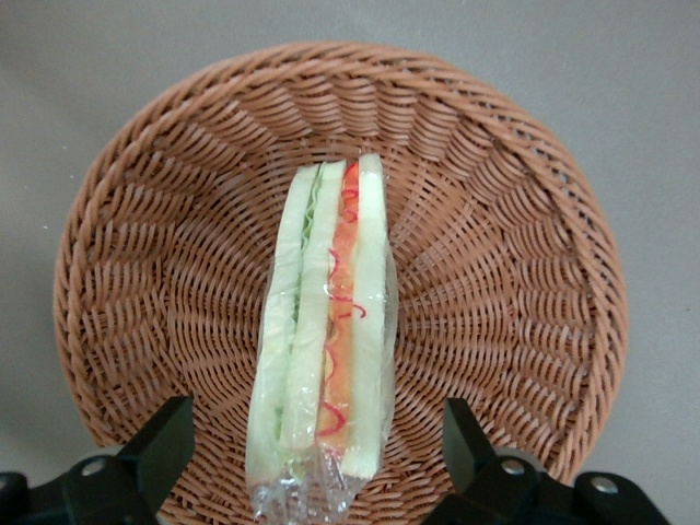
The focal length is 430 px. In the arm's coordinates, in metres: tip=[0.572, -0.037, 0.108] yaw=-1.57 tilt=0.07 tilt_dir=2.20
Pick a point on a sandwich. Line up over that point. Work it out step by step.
Sandwich: at (325, 340)
Where the gripper would land: (321, 404)
Error right in the image: about 0.001 m
Error up in the image: about 0.024 m
Image right, in the arm's axes = (cos(yaw), sin(yaw)) = (cos(-1.57), sin(-1.57)) = (0.001, -1.000)
Image up, in the arm's axes = (-sin(yaw), cos(yaw)) = (1.000, 0.001)
Move = error right * image right + error up * image up = 0.001 * (0.001, -1.000) + 0.024 * (1.000, 0.001) = (0.024, -0.001) m
New position = tip + move = (0.572, -0.037) + (0.024, -0.001) = (0.596, -0.038) m
Distance to move = sqrt(0.024^2 + (-0.001)^2) = 0.024 m
Lined up to begin with (within 0.02 m)? 0.024 >= 0.02, so no
